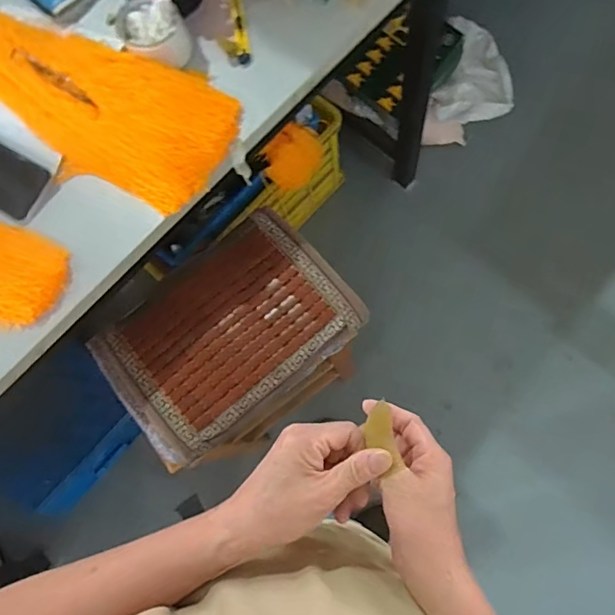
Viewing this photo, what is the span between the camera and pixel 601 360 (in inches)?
50.32

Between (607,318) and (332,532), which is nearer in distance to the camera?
(332,532)

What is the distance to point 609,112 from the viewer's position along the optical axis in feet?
5.655

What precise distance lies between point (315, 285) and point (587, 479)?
3.420ft

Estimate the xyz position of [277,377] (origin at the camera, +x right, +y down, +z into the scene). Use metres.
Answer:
(-0.040, 0.104, 0.743)

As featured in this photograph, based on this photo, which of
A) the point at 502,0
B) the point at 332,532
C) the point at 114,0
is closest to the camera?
the point at 332,532

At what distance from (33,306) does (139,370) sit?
17.2cm

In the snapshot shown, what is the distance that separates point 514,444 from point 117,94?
122.0 cm

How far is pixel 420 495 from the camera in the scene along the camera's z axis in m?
0.356

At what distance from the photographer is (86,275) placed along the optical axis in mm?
677

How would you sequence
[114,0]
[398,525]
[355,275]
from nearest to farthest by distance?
1. [398,525]
2. [114,0]
3. [355,275]

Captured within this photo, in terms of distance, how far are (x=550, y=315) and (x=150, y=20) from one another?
1131 millimetres

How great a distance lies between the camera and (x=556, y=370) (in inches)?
51.27

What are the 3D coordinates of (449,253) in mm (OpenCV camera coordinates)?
(396, -147, 1338)

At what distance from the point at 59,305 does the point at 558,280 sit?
1162 mm

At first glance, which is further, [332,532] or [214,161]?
[214,161]

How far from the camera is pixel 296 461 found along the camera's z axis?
0.360 meters

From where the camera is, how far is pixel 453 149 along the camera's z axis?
1453 millimetres

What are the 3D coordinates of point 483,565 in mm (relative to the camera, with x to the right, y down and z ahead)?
(467, 683, 1253)

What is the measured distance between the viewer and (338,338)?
0.752 meters

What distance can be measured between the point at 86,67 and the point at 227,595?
630 millimetres

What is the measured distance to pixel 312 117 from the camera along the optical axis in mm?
1125

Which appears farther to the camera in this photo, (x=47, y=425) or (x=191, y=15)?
(x=47, y=425)
